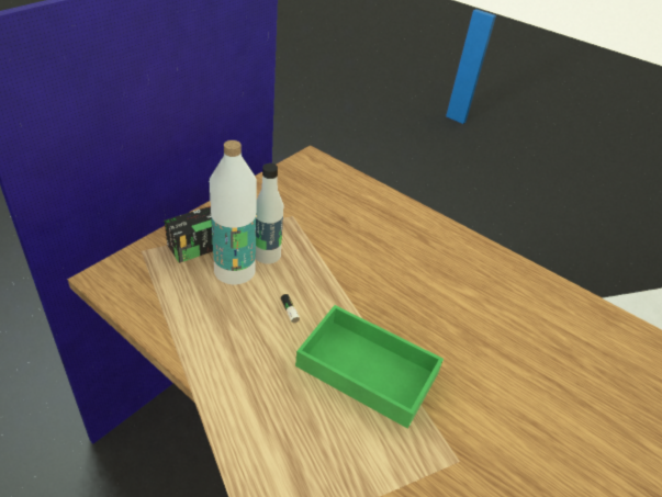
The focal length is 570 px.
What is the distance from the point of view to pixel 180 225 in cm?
120.2

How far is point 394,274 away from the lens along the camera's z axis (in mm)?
1261

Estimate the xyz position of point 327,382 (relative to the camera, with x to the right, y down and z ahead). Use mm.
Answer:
(-6, 239, 1026)

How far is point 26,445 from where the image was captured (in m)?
1.742

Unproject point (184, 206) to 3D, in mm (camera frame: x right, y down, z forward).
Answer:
(-405, -115, 1569)

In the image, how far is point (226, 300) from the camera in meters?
1.155

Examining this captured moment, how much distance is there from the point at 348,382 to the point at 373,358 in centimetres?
10.4

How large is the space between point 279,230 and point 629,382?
2.393ft

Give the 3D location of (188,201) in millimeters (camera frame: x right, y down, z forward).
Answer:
(-395, -130, 1569)

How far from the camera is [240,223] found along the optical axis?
3.562 feet

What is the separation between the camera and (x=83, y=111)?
3.851 ft

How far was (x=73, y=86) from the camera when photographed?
1126 mm

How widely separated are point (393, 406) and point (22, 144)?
2.834ft

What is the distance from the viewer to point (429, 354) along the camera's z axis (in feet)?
3.436

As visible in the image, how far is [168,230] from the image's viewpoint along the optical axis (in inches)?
47.53

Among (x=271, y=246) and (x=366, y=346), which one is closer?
(x=366, y=346)

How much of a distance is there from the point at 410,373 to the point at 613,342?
43.2 cm

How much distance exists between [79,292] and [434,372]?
28.21 inches

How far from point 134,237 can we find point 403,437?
2.885 ft
